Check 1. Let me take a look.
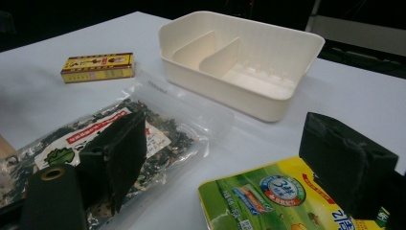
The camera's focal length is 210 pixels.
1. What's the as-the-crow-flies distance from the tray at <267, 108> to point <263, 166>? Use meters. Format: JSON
{"value_m": 0.081}
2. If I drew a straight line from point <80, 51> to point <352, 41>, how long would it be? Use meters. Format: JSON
{"value_m": 1.679}
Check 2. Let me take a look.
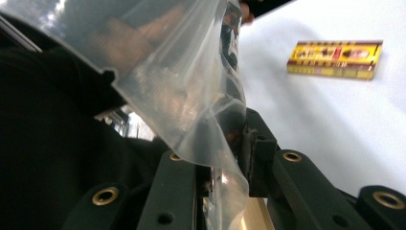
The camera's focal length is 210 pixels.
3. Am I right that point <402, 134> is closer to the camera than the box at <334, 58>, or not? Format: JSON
{"value": true}
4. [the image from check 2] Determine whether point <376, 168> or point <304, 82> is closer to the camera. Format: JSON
{"value": "point <376, 168>"}
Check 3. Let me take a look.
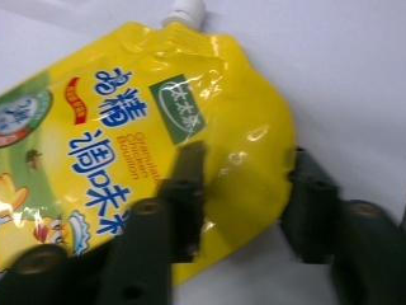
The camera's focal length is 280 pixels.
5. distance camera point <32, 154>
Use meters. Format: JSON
{"value_m": 0.134}
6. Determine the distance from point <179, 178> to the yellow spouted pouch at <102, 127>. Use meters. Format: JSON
{"value_m": 0.071}
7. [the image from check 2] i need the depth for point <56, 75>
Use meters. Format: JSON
{"value_m": 0.336}
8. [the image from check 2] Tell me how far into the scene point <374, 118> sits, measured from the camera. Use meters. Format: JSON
{"value_m": 0.264}
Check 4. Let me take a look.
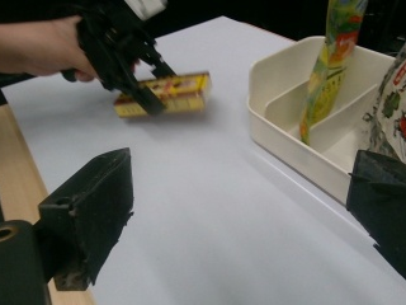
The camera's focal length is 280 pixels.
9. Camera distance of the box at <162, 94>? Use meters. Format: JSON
{"value_m": 0.347}
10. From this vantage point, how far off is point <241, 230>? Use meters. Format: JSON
{"value_m": 0.257}
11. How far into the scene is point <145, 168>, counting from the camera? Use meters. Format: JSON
{"value_m": 0.326}
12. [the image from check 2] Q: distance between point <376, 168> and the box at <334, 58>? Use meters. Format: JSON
{"value_m": 0.170}
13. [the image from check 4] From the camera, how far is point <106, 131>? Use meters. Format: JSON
{"value_m": 0.381}
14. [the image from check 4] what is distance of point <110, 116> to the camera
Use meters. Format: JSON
{"value_m": 0.406}
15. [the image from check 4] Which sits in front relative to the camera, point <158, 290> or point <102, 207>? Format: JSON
{"value": "point <102, 207>"}
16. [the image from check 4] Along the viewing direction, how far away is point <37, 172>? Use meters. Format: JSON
{"value_m": 0.349}
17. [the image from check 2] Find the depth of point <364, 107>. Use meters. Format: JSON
{"value_m": 0.278}
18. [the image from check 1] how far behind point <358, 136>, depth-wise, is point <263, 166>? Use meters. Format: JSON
{"value_m": 0.168}
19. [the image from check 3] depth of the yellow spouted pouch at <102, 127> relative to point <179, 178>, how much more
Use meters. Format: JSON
{"value_m": 0.054}
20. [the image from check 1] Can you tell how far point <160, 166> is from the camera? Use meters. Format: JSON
{"value_m": 0.225}
